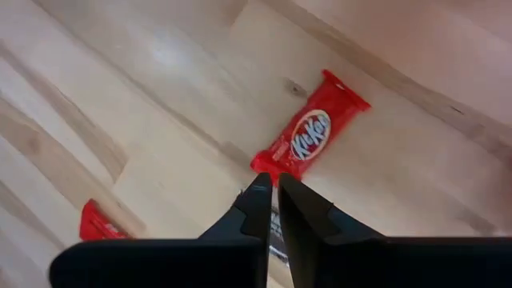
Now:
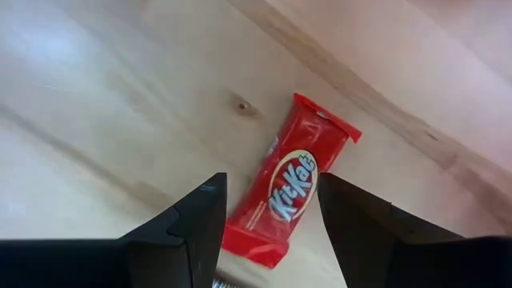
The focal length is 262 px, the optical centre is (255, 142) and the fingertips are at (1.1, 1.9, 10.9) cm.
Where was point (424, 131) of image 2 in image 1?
[447, 104]
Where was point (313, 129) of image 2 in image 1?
[331, 95]
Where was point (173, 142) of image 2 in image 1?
[246, 113]
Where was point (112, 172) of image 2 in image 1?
[210, 135]
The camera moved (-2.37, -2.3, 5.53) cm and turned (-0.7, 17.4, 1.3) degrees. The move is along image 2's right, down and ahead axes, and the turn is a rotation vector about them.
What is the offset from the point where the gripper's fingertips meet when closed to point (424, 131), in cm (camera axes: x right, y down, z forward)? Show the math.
Same point in image 1: (447, 104)
Lens distortion: small
Without the rotation = (447, 104) rotated by (0.7, -17.4, -1.3) degrees = (344, 104)
Parallax in x = 344 - 424 = -80 px
Pixels from centre = 344 - 255 = 89 px
Depth = (focal length * move right - pixels from centre * move ahead) / parallax = (262 * (-2.37) - 89 * 5.53) / (-80) = (-620.94 - 492.17) / (-80) = -1113.11 / (-80) = 13.9 cm
Right of the camera = (x - centre x) * depth / focal length = (424 - 255) * 13.9 / 262 = 9.0 cm
Down from the camera = (y - centre y) * depth / focal length = (131 - 142) * 13.9 / 262 = -0.6 cm
From the fingertips = (right, down, depth) - fingertips = (9.0, -0.6, 13.9) - (1.1, 1.9, 10.9) = (7.9, -2.5, 3.0) cm
Between the fingers? no
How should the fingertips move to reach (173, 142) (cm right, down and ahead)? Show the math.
Same point in image 1: (246, 113)
Lens distortion: small
Without the rotation = (246, 113) rotated by (0.7, -17.4, -1.3) degrees = (162, 109)
Parallax in y = 109 - 142 = -33 px
Pixels from centre = 109 - 142 = -33 px
Depth = (focal length * move down - pixels from centre * move ahead) / parallax = (262 * (-2.3) - (-33) * 5.53) / (-33) = (-602.6 - (-182.49)) / (-33) = -420.11 / (-33) = 12.7 cm
Right of the camera = (x - centre x) * depth / focal length = (173 - 255) * 12.7 / 262 = -4.0 cm
Down from the camera = (y - centre y) * depth / focal length = (142 - 142) * 12.7 / 262 = 0.0 cm
From the fingertips = (right, down, depth) - fingertips = (-4.0, 0.0, 12.7) - (1.1, 1.9, 10.9) = (-5.1, -1.9, 1.8) cm
Between the fingers? no
